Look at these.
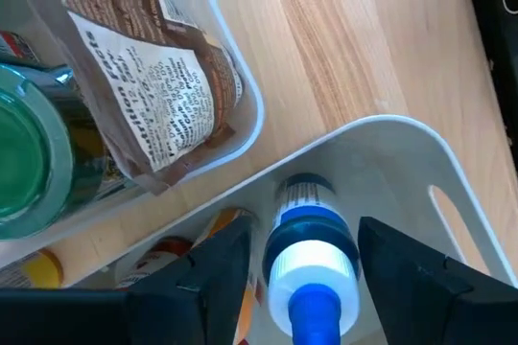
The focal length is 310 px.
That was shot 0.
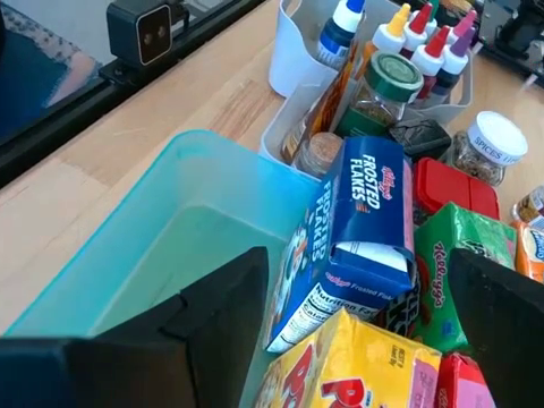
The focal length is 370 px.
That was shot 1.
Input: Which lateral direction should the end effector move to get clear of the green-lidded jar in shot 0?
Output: right
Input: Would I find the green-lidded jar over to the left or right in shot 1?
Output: right
